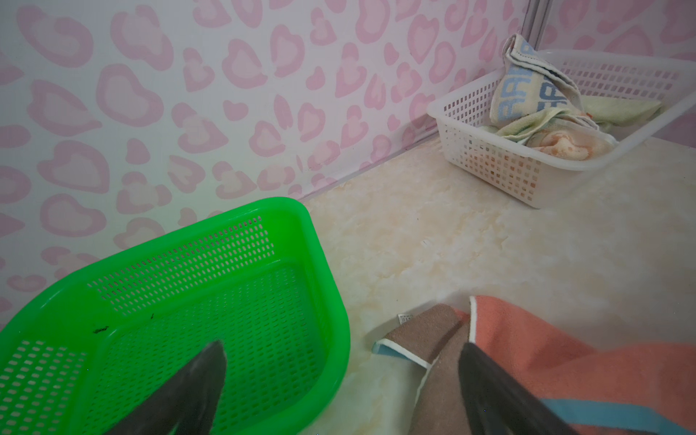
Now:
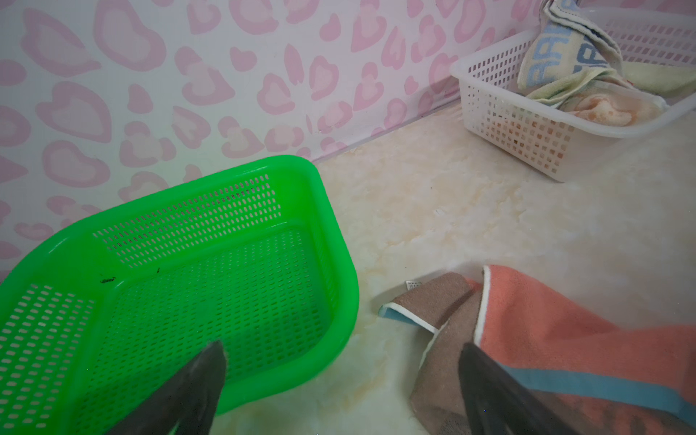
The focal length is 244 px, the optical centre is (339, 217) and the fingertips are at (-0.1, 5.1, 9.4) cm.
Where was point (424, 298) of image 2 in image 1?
[415, 332]
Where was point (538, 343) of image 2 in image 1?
[521, 373]
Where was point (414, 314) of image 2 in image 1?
[407, 350]
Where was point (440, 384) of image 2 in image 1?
[435, 422]
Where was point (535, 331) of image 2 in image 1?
[519, 361]
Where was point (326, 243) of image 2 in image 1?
[317, 283]
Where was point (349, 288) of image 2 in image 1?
[340, 326]
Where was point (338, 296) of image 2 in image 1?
[330, 335]
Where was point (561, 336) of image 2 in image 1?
[544, 363]
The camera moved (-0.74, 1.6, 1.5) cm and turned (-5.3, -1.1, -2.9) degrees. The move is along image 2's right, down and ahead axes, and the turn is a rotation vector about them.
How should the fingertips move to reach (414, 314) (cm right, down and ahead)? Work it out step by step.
Match in image 1: (407, 350)
Lens distortion: small, but non-square pixels can throw off triangulation
Depth ~ 24.7 cm
Right of the camera ~ 7.6 cm
Down from the camera ~ 9.3 cm
Offset = (right, down, depth) - fingertips = (7.6, 9.3, 24.7) - (-0.1, 5.1, 9.4) = (7.7, 4.2, 15.3) cm
Between the fingers? no
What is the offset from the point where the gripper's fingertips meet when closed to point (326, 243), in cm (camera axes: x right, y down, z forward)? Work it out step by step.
Match in image 1: (317, 283)
Lens distortion: small, but non-square pixels can throw off triangulation
Depth ~ 24.1 cm
Right of the camera ~ -1.3 cm
Down from the camera ~ 2.4 cm
Offset = (right, down, depth) - fingertips = (-1.3, 2.4, 24.1) - (-0.1, 5.1, 9.4) = (-1.2, -2.7, 14.7) cm
Between the fingers? no
